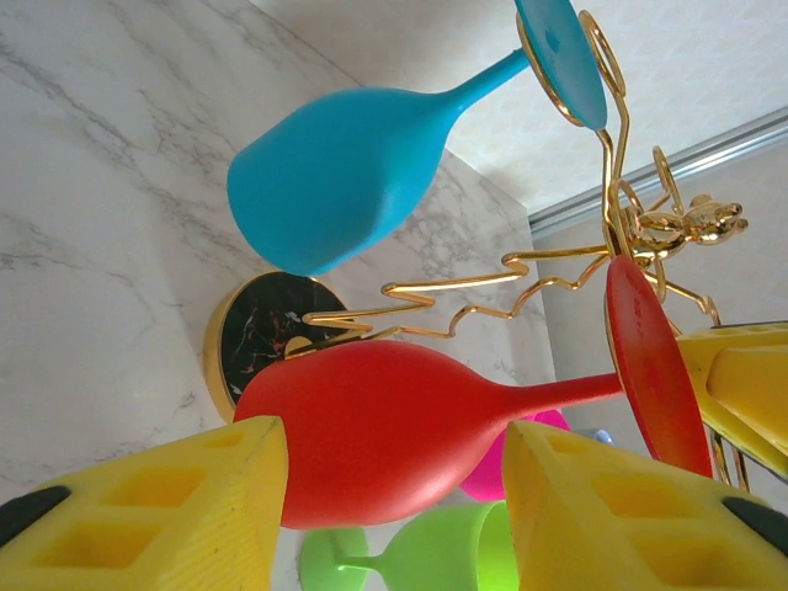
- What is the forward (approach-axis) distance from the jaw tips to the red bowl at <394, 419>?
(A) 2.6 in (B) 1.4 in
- A
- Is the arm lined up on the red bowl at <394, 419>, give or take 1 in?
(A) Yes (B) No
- B
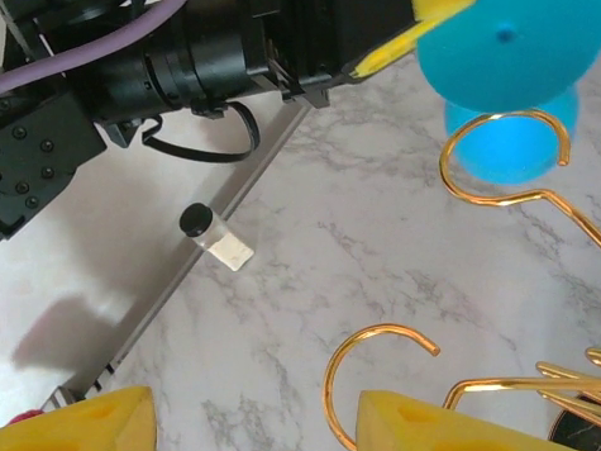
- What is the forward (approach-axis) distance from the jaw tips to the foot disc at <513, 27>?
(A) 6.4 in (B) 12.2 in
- A
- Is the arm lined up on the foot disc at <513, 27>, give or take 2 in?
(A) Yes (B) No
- B
